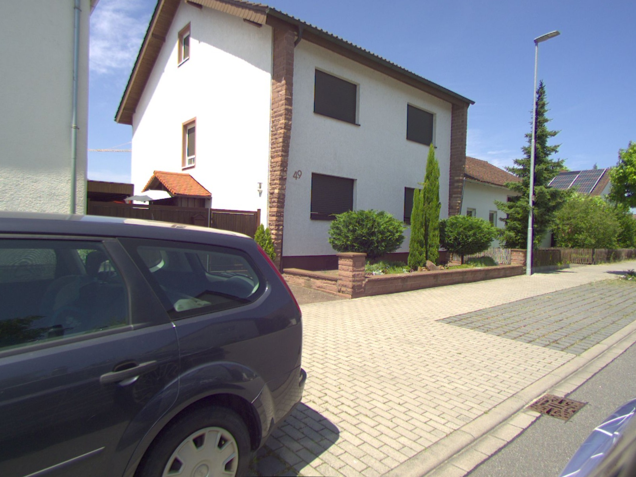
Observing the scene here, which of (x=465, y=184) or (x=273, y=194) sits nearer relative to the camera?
(x=273, y=194)

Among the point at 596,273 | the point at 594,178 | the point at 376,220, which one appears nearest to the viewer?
the point at 376,220

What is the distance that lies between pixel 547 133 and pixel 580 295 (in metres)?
7.13

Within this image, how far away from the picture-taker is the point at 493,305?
814 centimetres

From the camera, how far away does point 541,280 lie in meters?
12.8

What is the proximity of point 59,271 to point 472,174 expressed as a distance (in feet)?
57.5

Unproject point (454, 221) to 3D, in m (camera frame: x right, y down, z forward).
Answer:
(4.51, -0.56, 13.40)

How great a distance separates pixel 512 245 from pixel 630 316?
7.96 metres

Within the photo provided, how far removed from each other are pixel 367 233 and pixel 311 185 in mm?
2533

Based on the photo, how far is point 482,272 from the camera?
1213 cm

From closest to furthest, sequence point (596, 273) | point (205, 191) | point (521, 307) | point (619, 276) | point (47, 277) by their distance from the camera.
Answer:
1. point (47, 277)
2. point (521, 307)
3. point (205, 191)
4. point (619, 276)
5. point (596, 273)

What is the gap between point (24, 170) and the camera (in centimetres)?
677

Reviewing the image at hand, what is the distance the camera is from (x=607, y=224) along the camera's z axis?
72.1 ft

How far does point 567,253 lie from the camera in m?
17.7

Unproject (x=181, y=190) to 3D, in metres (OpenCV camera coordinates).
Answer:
(-4.32, -1.47, 12.18)

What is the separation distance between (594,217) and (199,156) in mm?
20386

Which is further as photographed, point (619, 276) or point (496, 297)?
point (619, 276)

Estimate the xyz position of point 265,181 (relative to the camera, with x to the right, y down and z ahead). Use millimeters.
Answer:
(-1409, -1464, 10465)

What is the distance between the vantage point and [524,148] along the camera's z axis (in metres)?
15.4

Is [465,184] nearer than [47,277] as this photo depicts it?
No

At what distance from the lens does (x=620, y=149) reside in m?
15.5

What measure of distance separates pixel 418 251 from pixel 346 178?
10.1 feet

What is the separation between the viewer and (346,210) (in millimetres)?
10698
